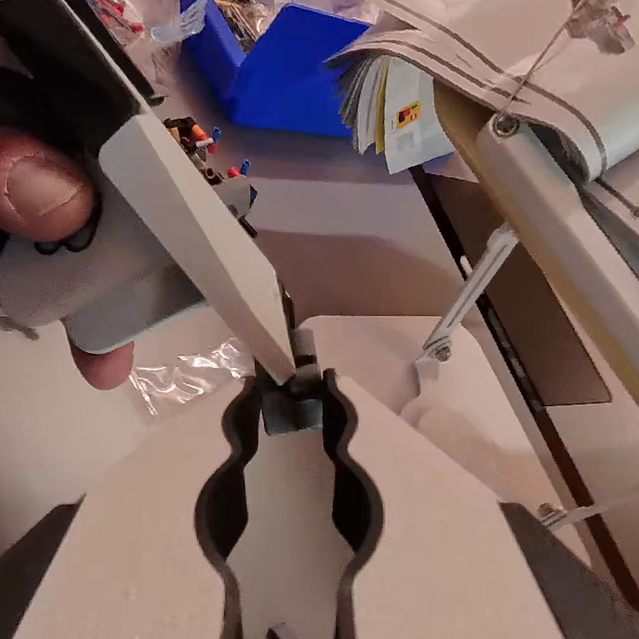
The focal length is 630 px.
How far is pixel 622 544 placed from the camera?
0.444 m

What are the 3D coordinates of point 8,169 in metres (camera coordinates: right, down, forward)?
(-0.069, -0.031, 0.145)

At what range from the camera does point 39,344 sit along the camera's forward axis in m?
0.324

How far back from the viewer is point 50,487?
0.279 metres

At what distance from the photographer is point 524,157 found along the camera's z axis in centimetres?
29.3

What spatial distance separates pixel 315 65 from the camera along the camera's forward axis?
50.9 cm

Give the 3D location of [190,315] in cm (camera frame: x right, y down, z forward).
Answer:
(-7.9, 0.2, 38.6)

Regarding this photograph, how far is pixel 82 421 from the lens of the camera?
308mm

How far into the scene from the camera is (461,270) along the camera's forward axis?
0.575 m

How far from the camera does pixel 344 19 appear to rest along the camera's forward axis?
0.483 meters

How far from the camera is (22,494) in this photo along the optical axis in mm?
271
